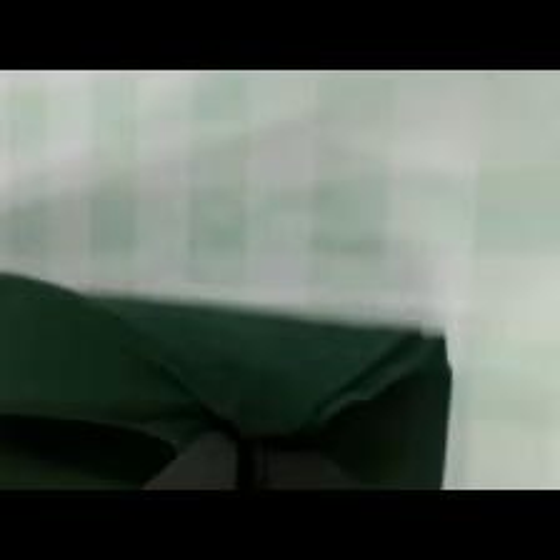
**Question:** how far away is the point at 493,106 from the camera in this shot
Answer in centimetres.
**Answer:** 26.7

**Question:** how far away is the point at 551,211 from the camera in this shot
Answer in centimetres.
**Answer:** 25.8

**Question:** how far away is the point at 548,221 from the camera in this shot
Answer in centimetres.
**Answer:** 25.9

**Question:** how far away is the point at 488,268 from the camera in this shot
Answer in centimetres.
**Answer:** 27.2

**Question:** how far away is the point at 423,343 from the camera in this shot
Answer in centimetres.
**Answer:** 28.7

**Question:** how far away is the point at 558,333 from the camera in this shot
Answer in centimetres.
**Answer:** 25.9

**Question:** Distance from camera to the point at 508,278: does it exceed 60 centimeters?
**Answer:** No

